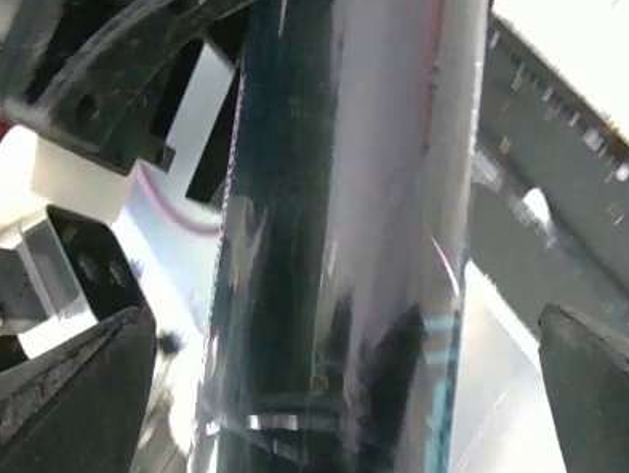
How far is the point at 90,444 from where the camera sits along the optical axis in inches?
4.53

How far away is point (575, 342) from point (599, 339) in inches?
0.43

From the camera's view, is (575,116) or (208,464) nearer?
(208,464)

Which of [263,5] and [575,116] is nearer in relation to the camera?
[263,5]

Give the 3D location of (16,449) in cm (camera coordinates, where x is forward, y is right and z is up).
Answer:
(9.1, -3.8, -2.7)

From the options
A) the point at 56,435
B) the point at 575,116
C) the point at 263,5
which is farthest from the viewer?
the point at 575,116

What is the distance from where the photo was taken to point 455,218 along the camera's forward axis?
0.531ft

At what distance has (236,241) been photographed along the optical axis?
0.550ft

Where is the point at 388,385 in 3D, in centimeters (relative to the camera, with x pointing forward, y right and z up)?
(15.1, 1.6, -3.3)

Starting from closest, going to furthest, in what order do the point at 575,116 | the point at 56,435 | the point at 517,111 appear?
the point at 56,435, the point at 575,116, the point at 517,111

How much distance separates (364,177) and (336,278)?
0.076 feet

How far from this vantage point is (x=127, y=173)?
0.671 ft

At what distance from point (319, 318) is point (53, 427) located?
2.55 inches

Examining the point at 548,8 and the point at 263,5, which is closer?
the point at 263,5

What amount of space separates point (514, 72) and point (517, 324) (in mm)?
159

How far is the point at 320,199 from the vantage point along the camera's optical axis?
15.6 centimetres

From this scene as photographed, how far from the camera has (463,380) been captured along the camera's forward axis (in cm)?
48.6

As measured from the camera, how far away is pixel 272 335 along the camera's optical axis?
156mm

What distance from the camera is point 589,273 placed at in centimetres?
39.9

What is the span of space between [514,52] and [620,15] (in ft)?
0.218

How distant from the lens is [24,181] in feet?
0.624

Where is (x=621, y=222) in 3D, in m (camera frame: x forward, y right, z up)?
(0.380, 0.173, 0.008)

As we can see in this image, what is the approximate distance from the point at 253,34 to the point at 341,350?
83 millimetres
